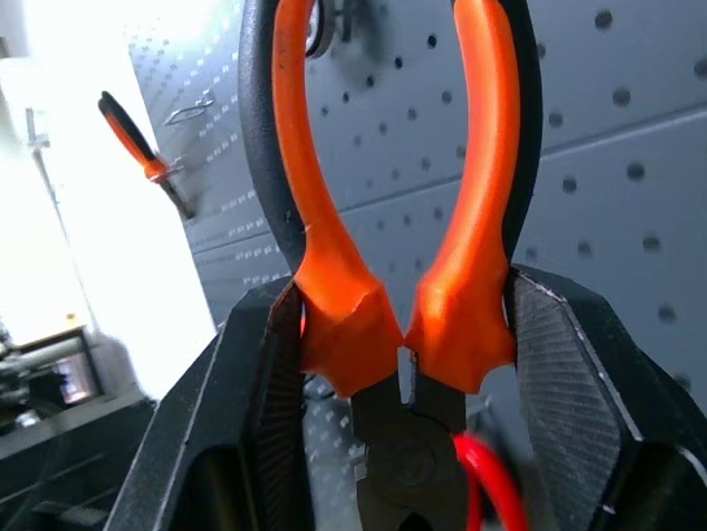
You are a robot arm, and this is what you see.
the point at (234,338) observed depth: 74 millimeters
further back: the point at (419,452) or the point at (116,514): the point at (419,452)
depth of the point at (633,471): 61 millimeters
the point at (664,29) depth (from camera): 150 millimeters
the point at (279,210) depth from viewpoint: 86 millimeters
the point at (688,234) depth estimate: 163 millimeters
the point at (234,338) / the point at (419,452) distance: 42 millimeters
